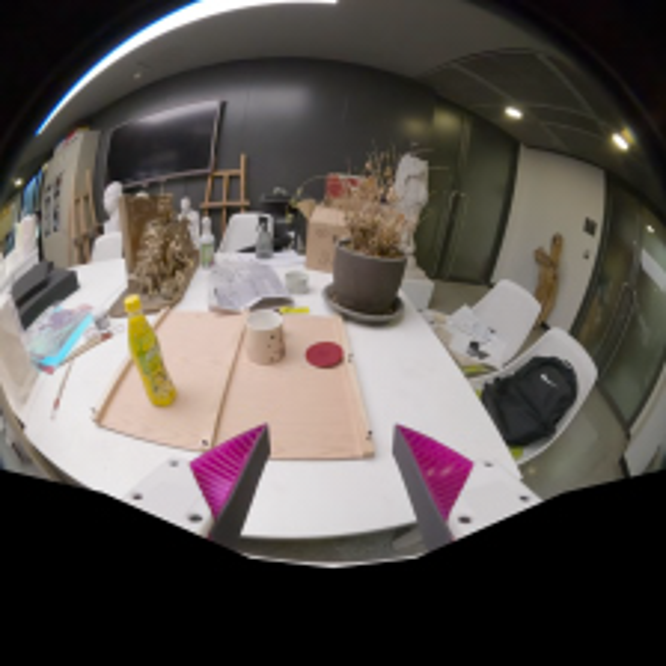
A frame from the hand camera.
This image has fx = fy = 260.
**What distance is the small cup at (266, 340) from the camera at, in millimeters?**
Maybe 543 millimeters.

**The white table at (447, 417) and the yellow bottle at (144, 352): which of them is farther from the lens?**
The white table is more distant.

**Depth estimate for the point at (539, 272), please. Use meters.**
Its depth is about 2.579 meters.

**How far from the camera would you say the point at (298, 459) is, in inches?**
Looks like 15.5 inches.

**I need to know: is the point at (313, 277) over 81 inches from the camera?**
no

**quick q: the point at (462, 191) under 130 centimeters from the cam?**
no

